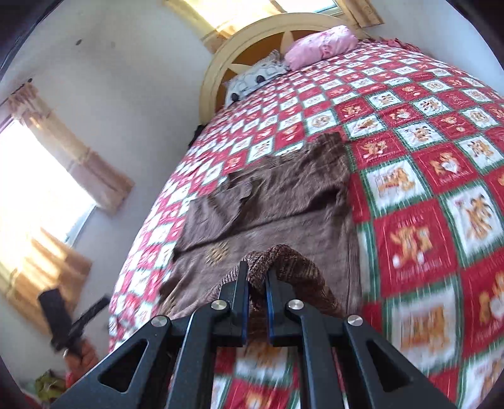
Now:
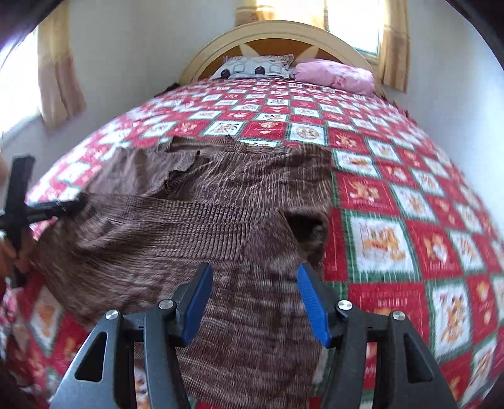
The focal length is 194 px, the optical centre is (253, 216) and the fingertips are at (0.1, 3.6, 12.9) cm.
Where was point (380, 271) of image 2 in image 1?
[395, 203]
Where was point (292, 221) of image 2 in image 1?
[325, 196]
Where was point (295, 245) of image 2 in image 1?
[331, 210]
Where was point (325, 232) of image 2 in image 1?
[343, 195]
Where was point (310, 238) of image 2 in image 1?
[336, 201]
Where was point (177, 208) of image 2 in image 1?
[254, 222]
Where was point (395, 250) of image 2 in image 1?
[405, 183]
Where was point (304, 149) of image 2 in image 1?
[317, 141]
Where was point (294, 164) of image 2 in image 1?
[316, 155]
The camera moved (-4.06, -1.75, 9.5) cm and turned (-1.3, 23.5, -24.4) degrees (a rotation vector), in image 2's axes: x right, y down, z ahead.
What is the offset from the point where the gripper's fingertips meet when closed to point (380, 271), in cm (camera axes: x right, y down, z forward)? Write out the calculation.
Match in image 1: (395, 203)
Lens distortion: noticeable, but triangulation still works here
Corrected for the turn = (395, 203) rotated by (1.3, -23.5, 24.4) degrees = (294, 236)
Parallax in x = 294 - 380 = -86 px
Pixels from centre = 294 - 253 = 41 px
Depth = (focal length * move right - pixels from centre * move ahead) / parallax = (194 * (-4.06) - 41 * 9.5) / (-86) = (-787.64 - 389.5) / (-86) = -1177.14 / (-86) = 13.7 cm
Right of the camera ~ 11.0 cm
Down from the camera ~ 4.8 cm
Offset = (right, down, depth) - fingertips = (11.0, 4.8, 13.7) - (0.1, 3.6, 12.9) = (10.9, 1.2, 0.8) cm
Is that point where the fingertips would close? no
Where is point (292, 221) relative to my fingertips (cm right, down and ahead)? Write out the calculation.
Match in image 1: (325, 196)
Lens distortion: too large to triangulate
Depth by eye ~ 16.1 cm
Right of the camera = (x - centre x) * depth / focal length = (292 - 253) * 16.1 / 194 = 3.2 cm
Down from the camera = (y - centre y) * depth / focal length = (221 - 216) * 16.1 / 194 = 0.4 cm
Offset = (right, down, depth) - fingertips = (3.2, 0.4, 16.1) - (0.1, 3.6, 12.9) = (3.1, -3.2, 3.2) cm
Is that point where the fingertips would close? no
